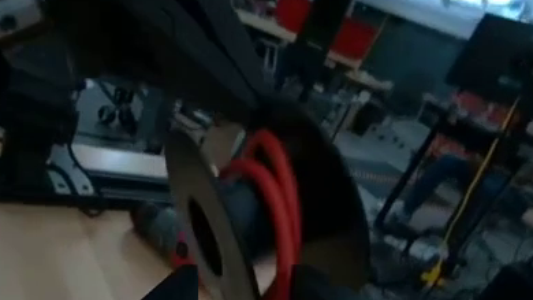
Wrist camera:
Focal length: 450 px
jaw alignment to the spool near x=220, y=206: Left 5 mm, then up 10 mm.
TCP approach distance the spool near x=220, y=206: 25 mm.
